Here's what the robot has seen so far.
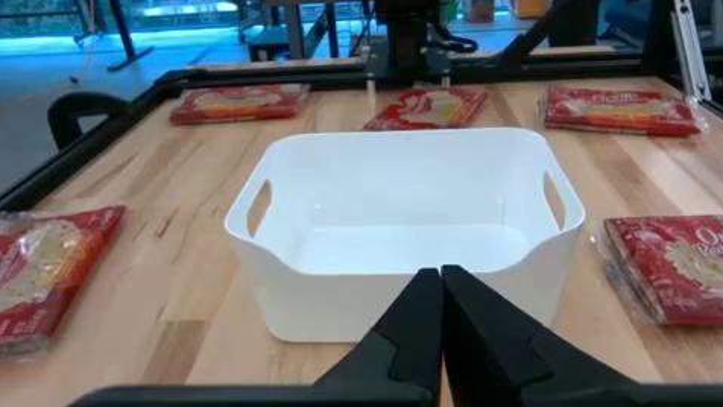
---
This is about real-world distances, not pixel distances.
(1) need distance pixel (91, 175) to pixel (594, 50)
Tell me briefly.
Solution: Just about 78.5 centimeters.
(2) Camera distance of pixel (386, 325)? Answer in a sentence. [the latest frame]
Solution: It's 7.5 centimeters away.
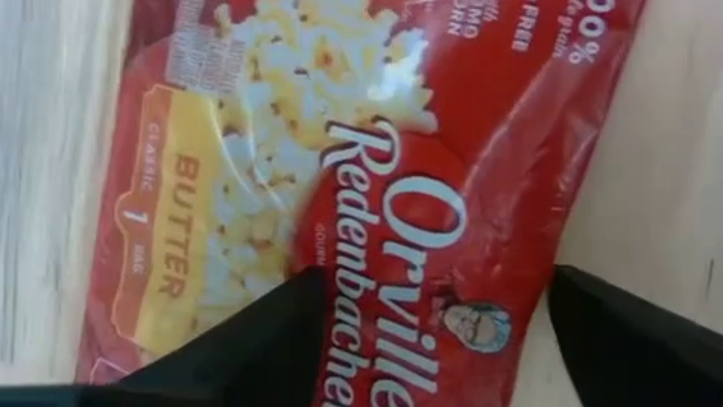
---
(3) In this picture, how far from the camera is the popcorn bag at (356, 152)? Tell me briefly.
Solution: Roughly 10.0 centimeters.
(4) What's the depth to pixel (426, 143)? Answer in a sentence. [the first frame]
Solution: The camera is 37.9 centimeters from pixel (426, 143).
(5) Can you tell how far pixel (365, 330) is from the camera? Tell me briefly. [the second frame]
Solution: Looks like 10.4 centimeters.
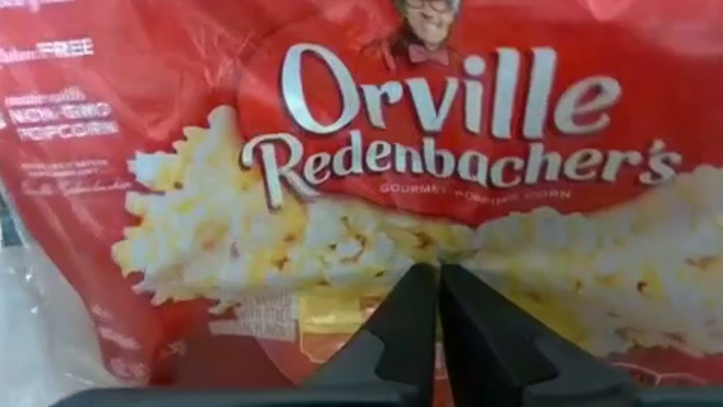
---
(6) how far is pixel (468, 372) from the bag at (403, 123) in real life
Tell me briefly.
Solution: roughly 4.4 centimeters
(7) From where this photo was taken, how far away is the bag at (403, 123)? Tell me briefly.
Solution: Approximately 8.7 centimeters.
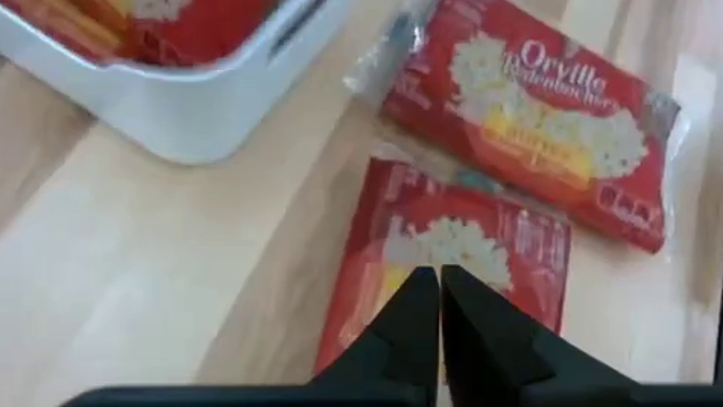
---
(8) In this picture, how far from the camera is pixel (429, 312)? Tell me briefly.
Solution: Depth: 8.0 centimeters.
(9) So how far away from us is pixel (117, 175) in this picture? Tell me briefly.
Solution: Estimated at 23.1 centimeters.
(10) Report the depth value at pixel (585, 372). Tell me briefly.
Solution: Looks like 5.9 centimeters.
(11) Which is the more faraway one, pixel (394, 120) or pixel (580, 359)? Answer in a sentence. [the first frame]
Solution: My answer is pixel (394, 120).
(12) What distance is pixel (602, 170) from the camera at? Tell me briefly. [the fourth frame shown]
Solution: Close to 27.0 centimeters.
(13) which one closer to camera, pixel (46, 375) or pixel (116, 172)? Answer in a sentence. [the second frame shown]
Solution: The nearer one is pixel (116, 172).
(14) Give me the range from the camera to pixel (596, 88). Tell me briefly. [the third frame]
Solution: 7.9 centimeters, roughly.
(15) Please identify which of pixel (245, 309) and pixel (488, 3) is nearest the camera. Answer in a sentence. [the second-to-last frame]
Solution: I'd say pixel (488, 3).
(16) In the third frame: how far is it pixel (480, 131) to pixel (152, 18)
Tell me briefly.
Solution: Straight line: 5.9 centimeters.
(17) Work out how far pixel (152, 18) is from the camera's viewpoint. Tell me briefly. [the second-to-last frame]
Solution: Close to 8.5 centimeters.
